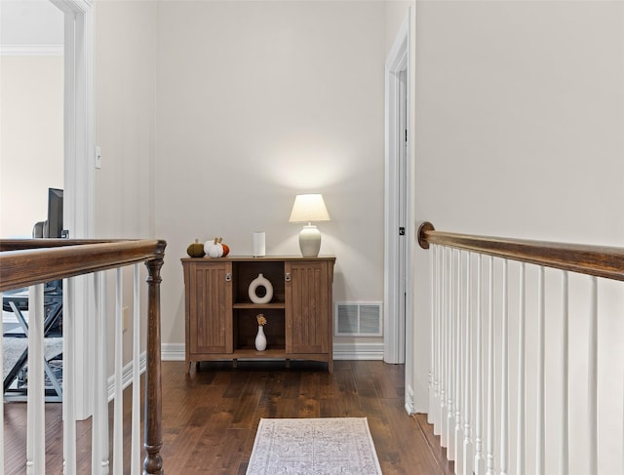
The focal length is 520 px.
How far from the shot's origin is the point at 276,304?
367 centimetres

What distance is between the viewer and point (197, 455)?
2279mm

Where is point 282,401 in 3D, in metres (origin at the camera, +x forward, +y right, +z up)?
(3.03, -0.17, -0.95)

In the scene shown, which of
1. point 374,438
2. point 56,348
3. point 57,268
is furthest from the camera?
point 56,348

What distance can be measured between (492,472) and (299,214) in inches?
92.8

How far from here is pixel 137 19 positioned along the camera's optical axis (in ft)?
11.7

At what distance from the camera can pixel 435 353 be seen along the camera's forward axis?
251 centimetres

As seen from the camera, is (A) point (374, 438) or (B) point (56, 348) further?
(B) point (56, 348)

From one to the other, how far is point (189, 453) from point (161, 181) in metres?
2.27

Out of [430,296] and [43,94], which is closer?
[430,296]

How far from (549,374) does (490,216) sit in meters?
0.83

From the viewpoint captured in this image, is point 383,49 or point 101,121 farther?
point 383,49

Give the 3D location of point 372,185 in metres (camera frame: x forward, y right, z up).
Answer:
(3.99, 0.47, 0.40)

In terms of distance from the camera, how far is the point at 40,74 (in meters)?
3.84

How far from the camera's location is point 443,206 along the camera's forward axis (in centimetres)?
270

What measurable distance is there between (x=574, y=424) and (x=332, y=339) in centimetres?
175

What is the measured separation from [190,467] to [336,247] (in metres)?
2.15

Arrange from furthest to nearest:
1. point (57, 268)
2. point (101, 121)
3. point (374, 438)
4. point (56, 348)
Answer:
point (56, 348) → point (101, 121) → point (374, 438) → point (57, 268)

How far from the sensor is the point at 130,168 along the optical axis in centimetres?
346

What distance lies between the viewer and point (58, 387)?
283 centimetres

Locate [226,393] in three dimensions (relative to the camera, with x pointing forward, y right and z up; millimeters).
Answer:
(3178, -521, -952)

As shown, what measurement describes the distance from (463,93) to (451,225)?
696mm

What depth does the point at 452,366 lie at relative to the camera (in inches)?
85.7
